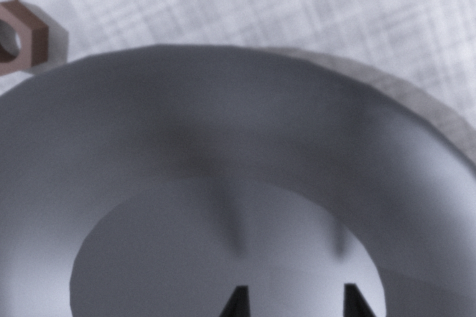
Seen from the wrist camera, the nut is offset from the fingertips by 2.6 inches left.
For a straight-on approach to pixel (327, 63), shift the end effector 0.3 inches right and 2.5 inches up.
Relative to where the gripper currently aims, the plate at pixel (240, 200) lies 0.6 inches left and 1.0 inches up.
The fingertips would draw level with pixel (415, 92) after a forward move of 0.7 inches.
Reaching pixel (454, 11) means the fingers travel 1.6 inches right, 3.0 inches up and 0.8 inches forward.
